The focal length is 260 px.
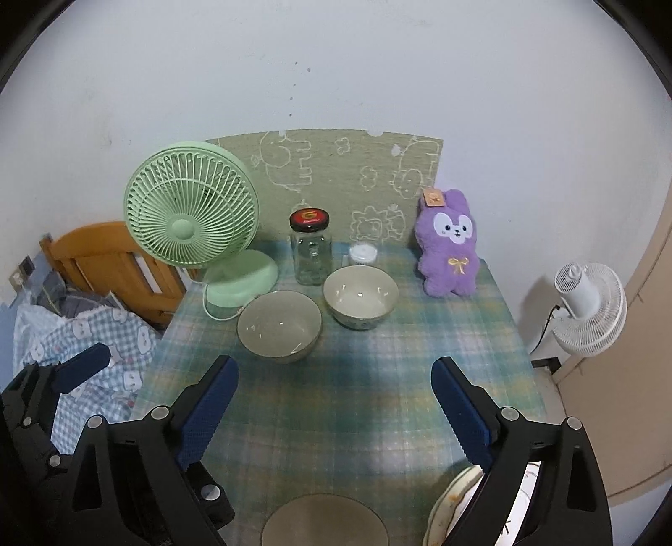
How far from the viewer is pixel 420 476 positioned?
0.846ft

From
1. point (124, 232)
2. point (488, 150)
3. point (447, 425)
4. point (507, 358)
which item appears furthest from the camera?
point (124, 232)

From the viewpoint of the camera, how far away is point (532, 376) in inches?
13.66

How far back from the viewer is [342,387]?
363 millimetres

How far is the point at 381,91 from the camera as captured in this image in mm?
365

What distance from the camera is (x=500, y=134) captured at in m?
0.386

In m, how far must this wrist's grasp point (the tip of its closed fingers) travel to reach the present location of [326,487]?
0.248

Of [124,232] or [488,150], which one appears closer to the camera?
[488,150]

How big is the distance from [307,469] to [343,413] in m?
0.095

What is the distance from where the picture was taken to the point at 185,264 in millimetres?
360

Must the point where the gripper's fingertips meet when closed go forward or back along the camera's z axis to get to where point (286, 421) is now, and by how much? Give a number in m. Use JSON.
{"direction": "forward", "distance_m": 0.193}

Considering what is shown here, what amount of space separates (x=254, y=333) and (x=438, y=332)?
314 millimetres

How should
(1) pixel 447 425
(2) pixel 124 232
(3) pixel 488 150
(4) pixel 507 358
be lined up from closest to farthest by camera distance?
(1) pixel 447 425 < (4) pixel 507 358 < (3) pixel 488 150 < (2) pixel 124 232

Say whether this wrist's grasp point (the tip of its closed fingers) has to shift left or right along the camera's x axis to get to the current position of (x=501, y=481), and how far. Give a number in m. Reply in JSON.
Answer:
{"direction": "right", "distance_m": 0.042}

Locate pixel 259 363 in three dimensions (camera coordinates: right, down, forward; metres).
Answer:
(-0.120, 0.121, 0.390)

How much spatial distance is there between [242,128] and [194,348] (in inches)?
16.98

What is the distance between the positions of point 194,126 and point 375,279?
1.603 feet

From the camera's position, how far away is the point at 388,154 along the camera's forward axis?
45.6 cm

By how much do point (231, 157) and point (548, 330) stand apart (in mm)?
862

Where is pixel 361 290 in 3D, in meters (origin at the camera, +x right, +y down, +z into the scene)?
(0.049, 0.004, 0.456)

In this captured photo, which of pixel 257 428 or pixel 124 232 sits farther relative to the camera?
pixel 124 232

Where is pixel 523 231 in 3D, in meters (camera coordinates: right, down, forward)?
(0.498, -0.149, 0.537)

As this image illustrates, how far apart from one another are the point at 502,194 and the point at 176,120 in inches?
29.33

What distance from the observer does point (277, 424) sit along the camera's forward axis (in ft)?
1.042

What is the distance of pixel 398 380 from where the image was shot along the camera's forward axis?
0.369 m

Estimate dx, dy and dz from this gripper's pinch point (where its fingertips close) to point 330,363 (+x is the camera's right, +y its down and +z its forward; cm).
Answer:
(-0.7, 8.2, 26.4)

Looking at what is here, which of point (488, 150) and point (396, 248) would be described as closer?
point (488, 150)
